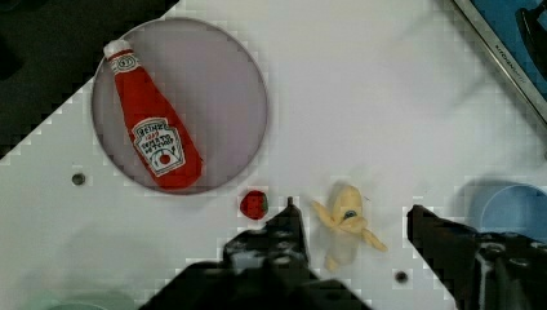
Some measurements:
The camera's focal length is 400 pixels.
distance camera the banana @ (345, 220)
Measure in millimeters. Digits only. 568
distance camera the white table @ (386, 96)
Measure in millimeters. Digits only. 584
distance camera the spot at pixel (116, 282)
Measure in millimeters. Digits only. 569
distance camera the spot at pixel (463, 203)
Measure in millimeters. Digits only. 587
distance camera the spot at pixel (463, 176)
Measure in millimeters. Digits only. 586
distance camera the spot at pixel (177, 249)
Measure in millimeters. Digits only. 569
